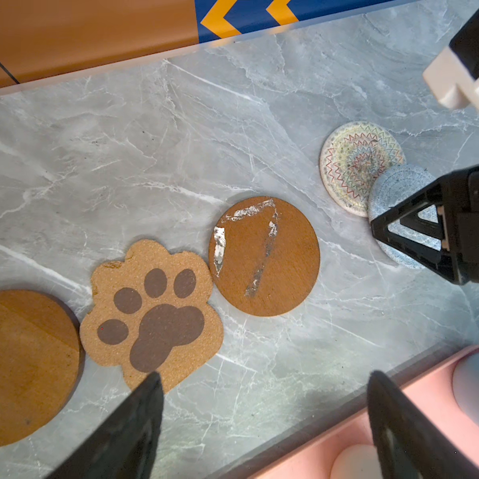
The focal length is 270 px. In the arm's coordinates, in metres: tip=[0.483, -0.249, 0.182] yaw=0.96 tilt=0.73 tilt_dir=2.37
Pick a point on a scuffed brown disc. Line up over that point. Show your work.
Scuffed brown disc: at (0, 366)
Going straight down, the gripper lands at: (238, 339)
Offset right in the picture ≈ -0.186 m
Offset up in the picture ≈ -0.015 m
Picture right, in the arm's axes = (cos(yaw), sin(yaw)) = (cos(0.96), sin(0.96)) = (0.574, 0.819)
Picture up, in the arm's axes = (-sin(yaw), cos(yaw)) = (-0.819, 0.574)
Move = offset right × picture right + offset up × picture up = -0.186 × (0.574, 0.819) + (-0.015) × (-0.819, 0.574) = (-0.094, -0.161) m
Target = tip + move = (0.483, -0.249) + (-0.094, -0.161) = (0.389, -0.410) m
Length of the move = √((-0.094)² + (-0.161)²) = 0.186 m
Lined up before the move (within 0.02 m)? 0.186 ≥ 0.02, so no
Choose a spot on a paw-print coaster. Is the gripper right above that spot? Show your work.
Paw-print coaster: at (152, 326)
Going straight down, the gripper lands at: (238, 339)
Offset right in the picture ≈ -0.075 m
Offset up in the picture ≈ 0.012 m
Picture right, in the arm's axes = (cos(yaw), sin(yaw)) = (cos(0.96), sin(0.96)) = (0.574, 0.819)
Picture up, in the arm's axes = (-sin(yaw), cos(yaw)) = (-0.819, 0.574)
Move = offset right × picture right + offset up × picture up = -0.075 × (0.574, 0.819) + 0.012 × (-0.819, 0.574) = (-0.053, -0.055) m
Target = tip + move = (0.483, -0.249) + (-0.053, -0.055) = (0.430, -0.304) m
Length of the move = √((-0.053)² + (-0.055)²) = 0.076 m
Lined up (within 0.02 m)? 0.076 ≥ 0.02, so no
